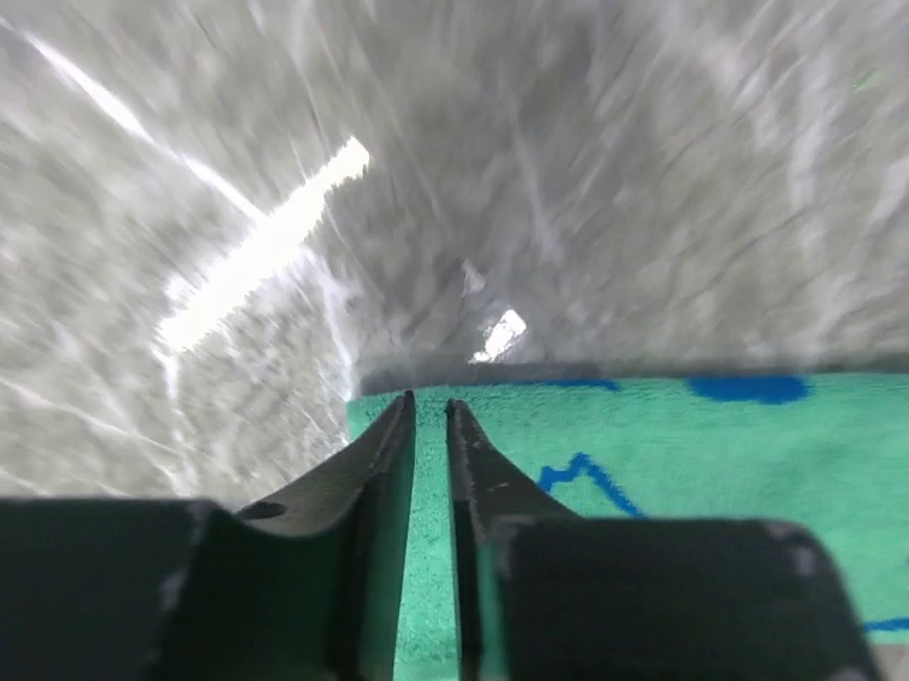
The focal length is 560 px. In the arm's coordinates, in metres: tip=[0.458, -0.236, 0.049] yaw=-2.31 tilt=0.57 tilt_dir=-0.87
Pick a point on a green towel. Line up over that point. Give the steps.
Green towel: pixel (803, 450)
Where the gripper would land: (426, 369)
Gap right in the image ≈ 0.132 m
Gap up in the image ≈ -0.031 m
Image right, in the arm's axes = (cos(yaw), sin(yaw)) = (cos(-2.31), sin(-2.31)) = (-0.674, -0.739)
Image up, in the arm's axes = (-sin(yaw), cos(yaw)) = (0.739, -0.674)
Move = gap right * image right + gap up * image up = 0.132 * (-0.674, -0.739) + (-0.031) * (0.739, -0.674) = (-0.112, -0.077) m
New position = tip + move = (0.458, -0.236) + (-0.112, -0.077) = (0.346, -0.313) m
Distance to move = sqrt((-0.112)^2 + (-0.077)^2) = 0.136 m
Lined up before the move (within 0.02 m)? 0.136 >= 0.02, so no
